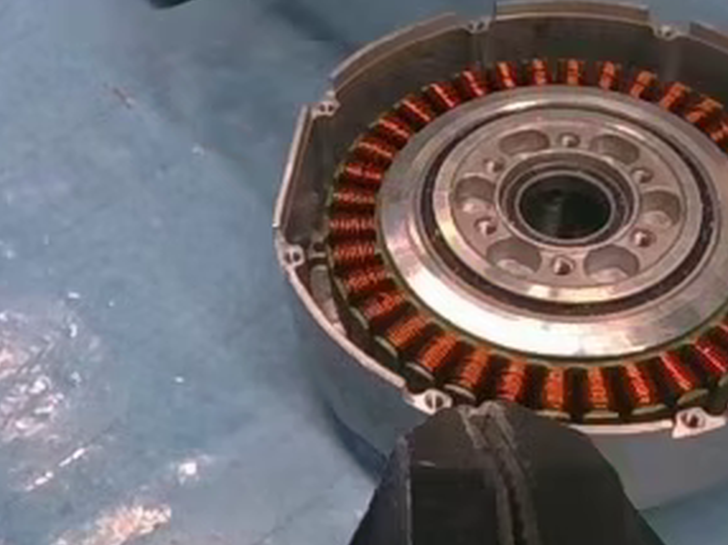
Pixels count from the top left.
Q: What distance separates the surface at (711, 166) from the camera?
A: Depth: 0.168 meters.
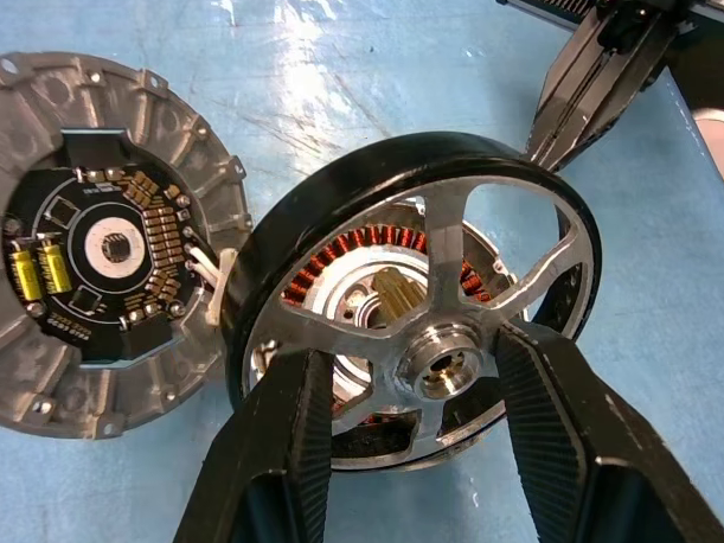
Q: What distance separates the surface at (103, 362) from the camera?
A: Depth: 0.118 meters.
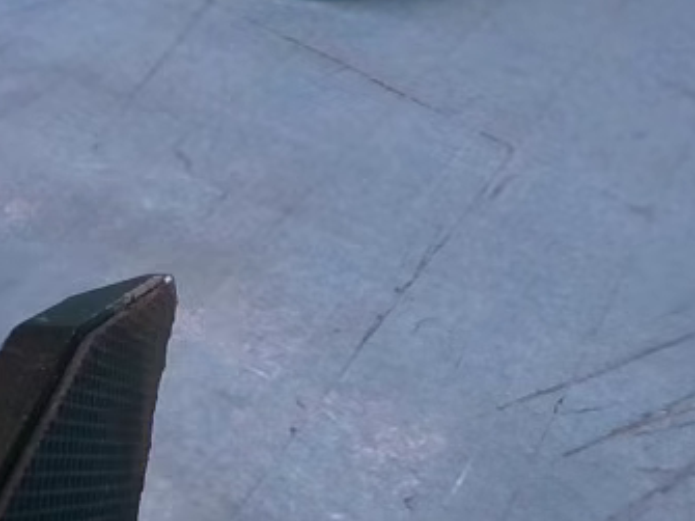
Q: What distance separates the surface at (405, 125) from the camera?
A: Depth: 0.204 meters.
